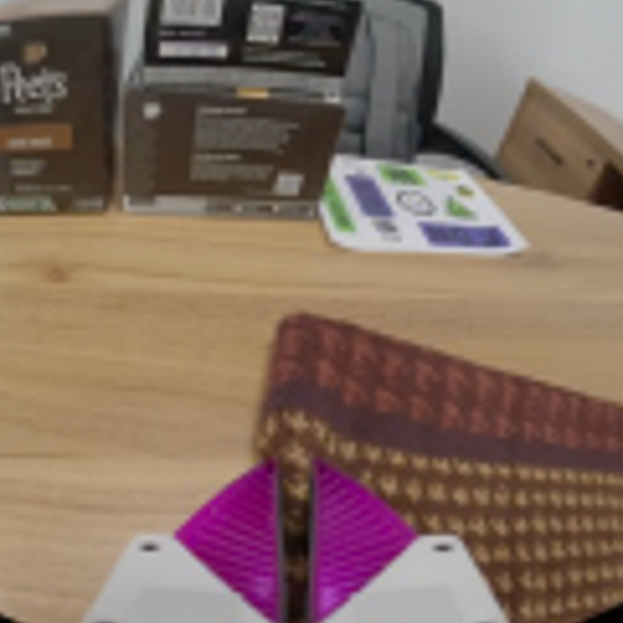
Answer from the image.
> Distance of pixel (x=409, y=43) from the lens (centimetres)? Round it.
76
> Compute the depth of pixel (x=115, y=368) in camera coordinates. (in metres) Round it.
0.21
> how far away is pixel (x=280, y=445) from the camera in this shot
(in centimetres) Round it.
19
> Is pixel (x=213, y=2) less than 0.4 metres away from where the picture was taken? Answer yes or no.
Yes.
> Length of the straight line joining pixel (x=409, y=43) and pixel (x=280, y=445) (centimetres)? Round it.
84
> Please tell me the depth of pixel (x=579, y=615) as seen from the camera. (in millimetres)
150
